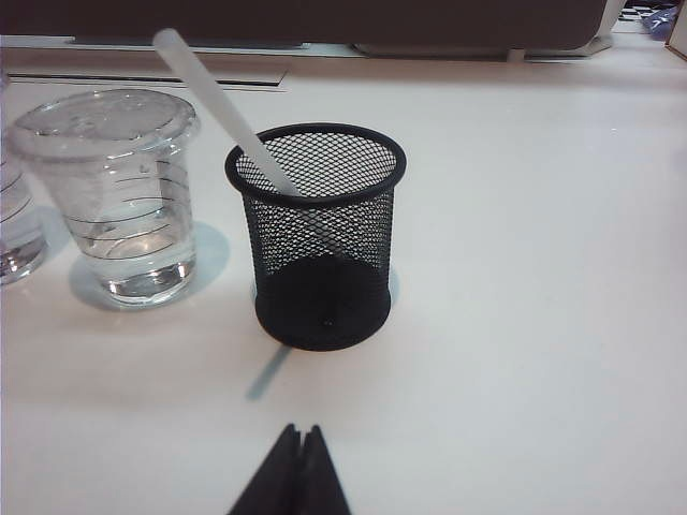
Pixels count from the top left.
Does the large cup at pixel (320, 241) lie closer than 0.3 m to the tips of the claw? yes
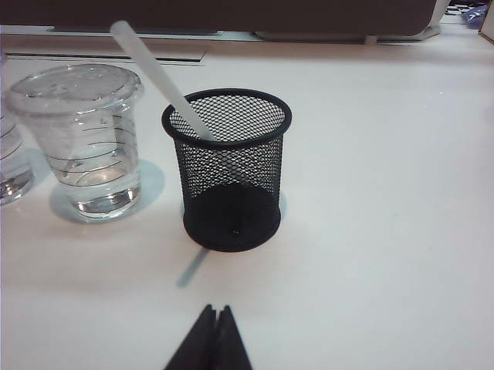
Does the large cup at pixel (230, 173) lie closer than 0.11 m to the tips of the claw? no
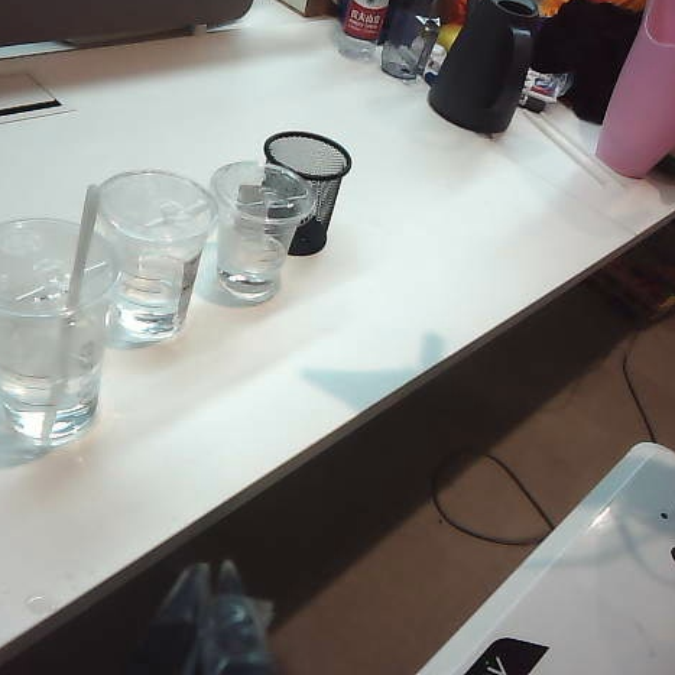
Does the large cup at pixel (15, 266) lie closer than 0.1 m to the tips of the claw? no
